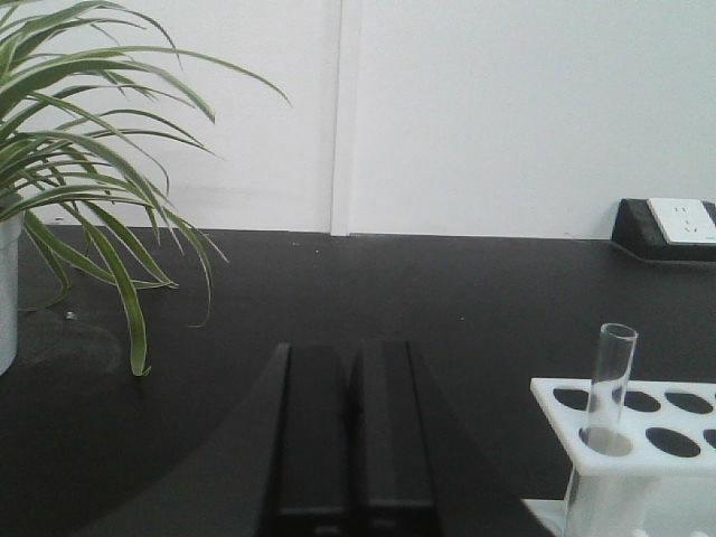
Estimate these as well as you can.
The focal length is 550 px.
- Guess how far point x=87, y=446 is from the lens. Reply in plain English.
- Point x=87, y=446 appears at a camera distance of 36.4 centimeters.
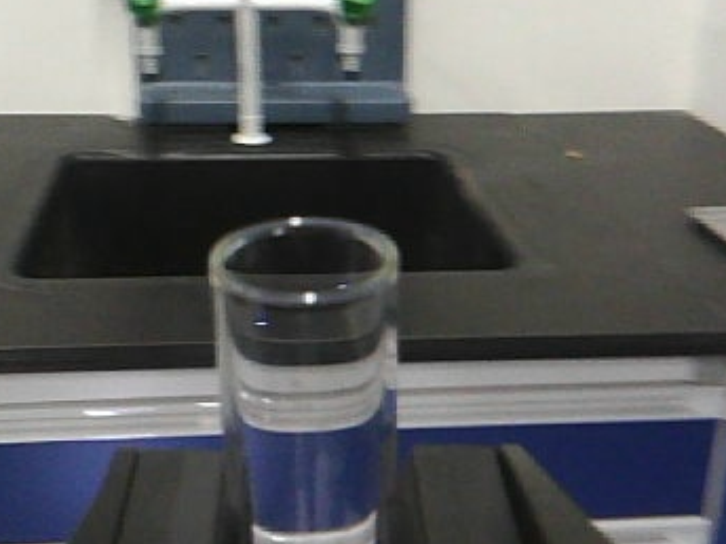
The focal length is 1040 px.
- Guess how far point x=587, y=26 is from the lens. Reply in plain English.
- Point x=587, y=26 appears at a camera distance of 155.7 centimeters.
